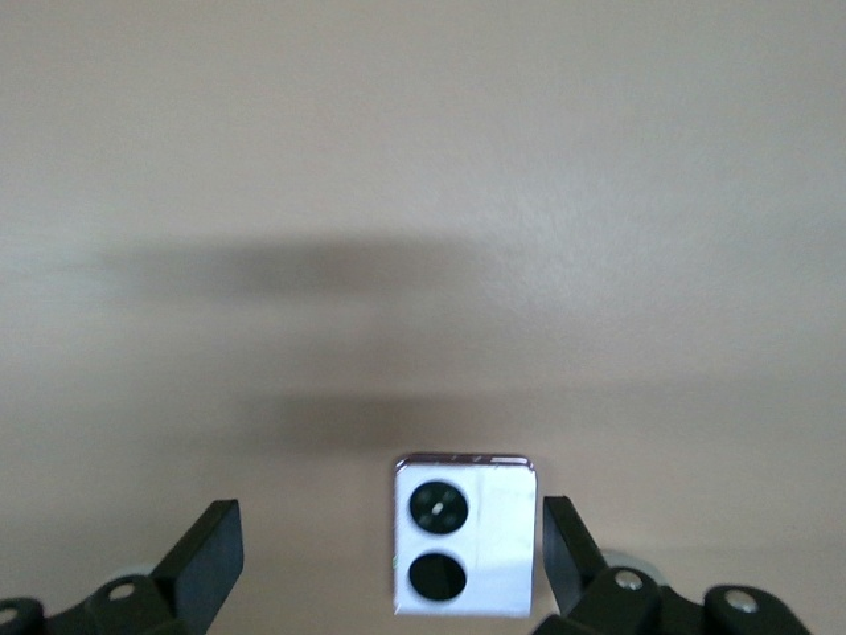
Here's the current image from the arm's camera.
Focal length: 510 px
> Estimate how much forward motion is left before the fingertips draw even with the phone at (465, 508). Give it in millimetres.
99 millimetres
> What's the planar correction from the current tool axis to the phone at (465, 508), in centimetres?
right by 3.3 centimetres / down by 5.1 centimetres
